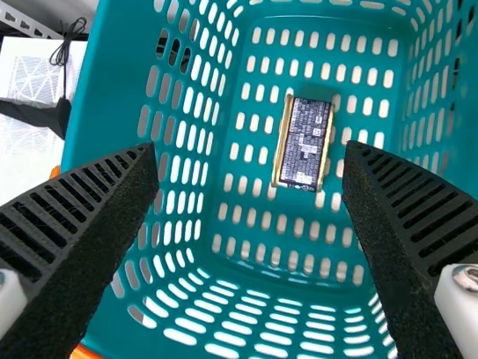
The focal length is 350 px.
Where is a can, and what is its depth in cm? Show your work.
Position in the image: (302, 145)
Edge pixels: (295, 188), (310, 99)
Size in pixels = √((310 - 295)² + (188 - 99)²) = 90 px
Physical size ≈ 9.1 cm
Distance from the camera = focal length · physical size / size in pixels = 350 · 9.1 / 90 = 35.4 cm
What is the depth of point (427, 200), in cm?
9.5
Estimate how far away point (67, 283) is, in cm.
7.9
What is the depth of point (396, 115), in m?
0.381
